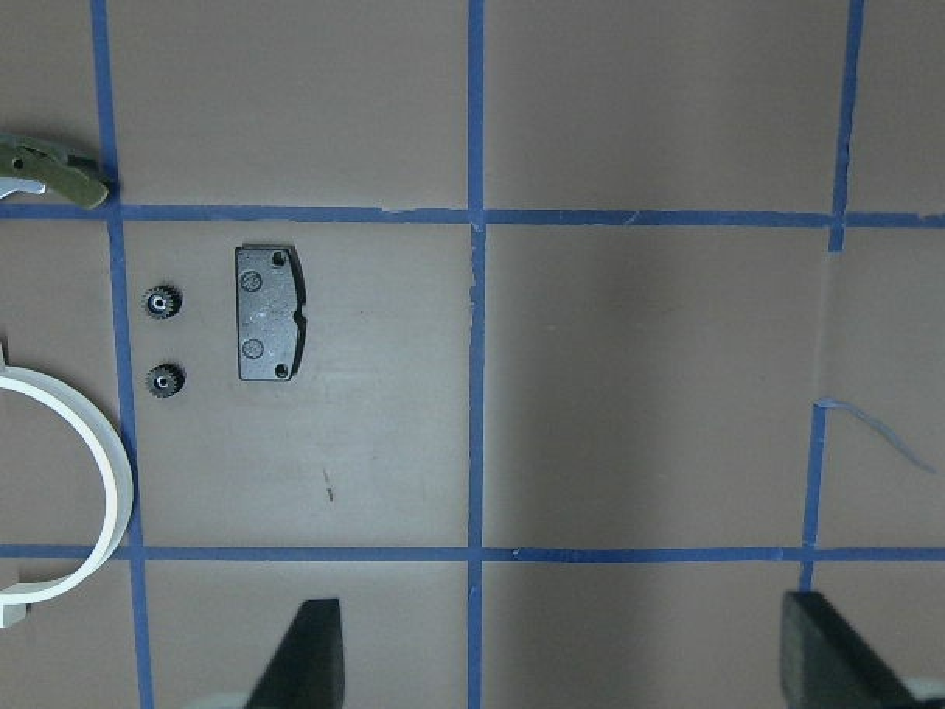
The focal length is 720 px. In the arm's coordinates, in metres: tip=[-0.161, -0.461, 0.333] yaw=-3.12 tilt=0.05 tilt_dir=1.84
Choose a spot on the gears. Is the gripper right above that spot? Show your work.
Gears: at (156, 302)
Where the gripper would land: (513, 357)
Gap right in the image ~ -0.236 m
Gap up in the image ~ 0.040 m
Image right, in the arm's axes = (cos(yaw), sin(yaw)) = (cos(-3.12), sin(-3.12)) = (-1.000, -0.022)
Image up, in the arm's axes = (-sin(yaw), cos(yaw)) = (0.022, -1.000)
Move = gap right * image right + gap up * image up = -0.236 * (-1.000, -0.022) + 0.040 * (0.022, -1.000) = (0.237, -0.035) m
Target = tip + move = (-0.161, -0.461) + (0.237, -0.035) = (0.076, -0.496) m
Distance to move = sqrt(0.237**2 + (-0.035)**2) = 0.240 m
Lined up (within 0.02 m)? 0.240 >= 0.02, so no
